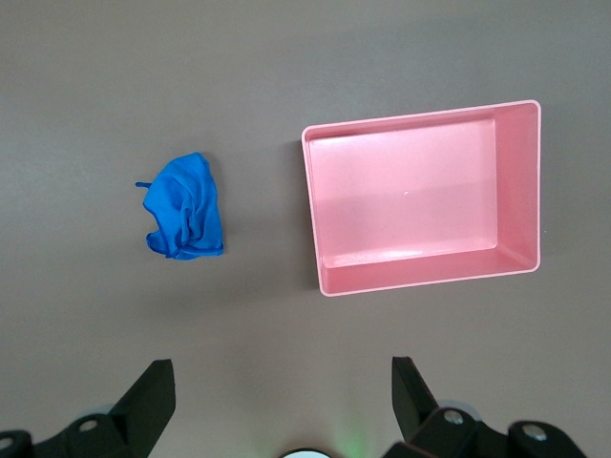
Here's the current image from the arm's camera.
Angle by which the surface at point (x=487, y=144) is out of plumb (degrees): 89
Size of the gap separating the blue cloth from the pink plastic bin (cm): 14.5
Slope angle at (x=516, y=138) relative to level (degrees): 86
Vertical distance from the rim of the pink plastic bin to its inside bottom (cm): 9.0
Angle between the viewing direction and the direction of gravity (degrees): 12
